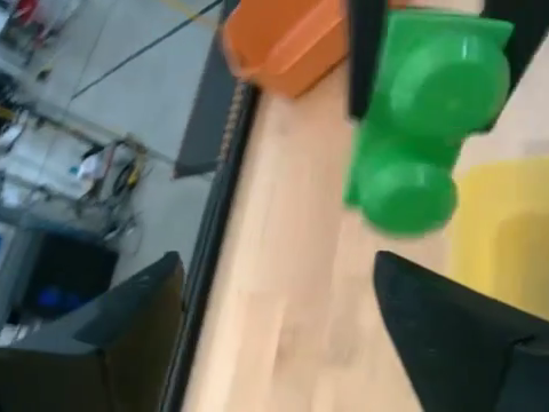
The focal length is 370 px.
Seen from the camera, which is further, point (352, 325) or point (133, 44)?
point (133, 44)

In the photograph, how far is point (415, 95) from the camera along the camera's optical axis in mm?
93

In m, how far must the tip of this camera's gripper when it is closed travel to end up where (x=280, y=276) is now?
0.272

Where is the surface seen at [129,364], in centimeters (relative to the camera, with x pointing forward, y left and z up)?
(6.8, 2.7, -3.0)

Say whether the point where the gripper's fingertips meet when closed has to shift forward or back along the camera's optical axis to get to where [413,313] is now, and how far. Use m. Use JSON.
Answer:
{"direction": "back", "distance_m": 0.022}

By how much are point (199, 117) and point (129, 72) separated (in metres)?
1.809

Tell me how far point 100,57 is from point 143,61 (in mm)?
1562

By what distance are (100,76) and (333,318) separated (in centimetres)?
482.2

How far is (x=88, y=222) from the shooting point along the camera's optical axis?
2683mm

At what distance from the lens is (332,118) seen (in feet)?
1.351

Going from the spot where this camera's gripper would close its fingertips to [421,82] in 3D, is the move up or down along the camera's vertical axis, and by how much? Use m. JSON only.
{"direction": "up", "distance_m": 0.049}

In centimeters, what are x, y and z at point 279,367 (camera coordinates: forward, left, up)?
(33.8, -0.4, -14.8)

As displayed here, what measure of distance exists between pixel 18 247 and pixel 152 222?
0.774m

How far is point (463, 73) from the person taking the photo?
8.9cm

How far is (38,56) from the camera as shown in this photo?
4.570 meters

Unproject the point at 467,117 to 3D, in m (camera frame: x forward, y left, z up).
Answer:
(0.094, -0.047, 0.022)

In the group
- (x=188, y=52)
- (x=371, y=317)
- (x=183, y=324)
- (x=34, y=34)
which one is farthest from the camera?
(x=34, y=34)

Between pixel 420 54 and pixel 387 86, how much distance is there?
0.044ft

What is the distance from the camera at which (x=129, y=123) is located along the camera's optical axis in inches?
124.62

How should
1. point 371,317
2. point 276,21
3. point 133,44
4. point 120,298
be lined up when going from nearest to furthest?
point 120,298 → point 371,317 → point 276,21 → point 133,44

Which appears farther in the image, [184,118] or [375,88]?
[184,118]

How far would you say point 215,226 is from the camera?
450 millimetres

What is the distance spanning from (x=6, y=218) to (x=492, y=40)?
2.830 metres

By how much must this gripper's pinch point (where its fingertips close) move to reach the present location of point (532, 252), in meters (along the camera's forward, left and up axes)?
(0.142, -0.165, -0.010)

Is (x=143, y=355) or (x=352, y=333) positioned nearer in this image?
(x=143, y=355)

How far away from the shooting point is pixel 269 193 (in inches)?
17.00

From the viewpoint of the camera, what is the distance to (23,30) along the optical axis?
4481 mm
